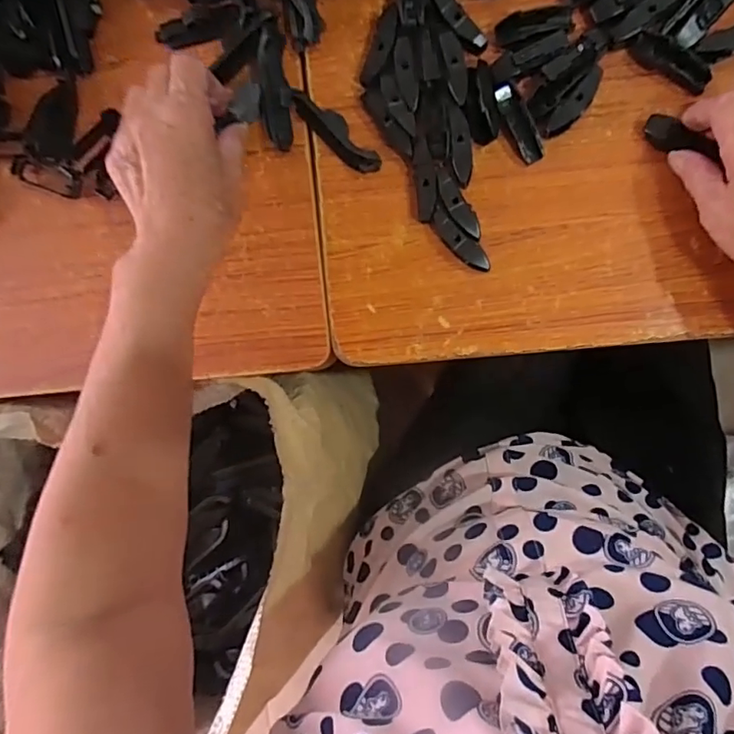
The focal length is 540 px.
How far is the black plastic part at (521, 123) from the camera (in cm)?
36.3
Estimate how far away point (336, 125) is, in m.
0.363
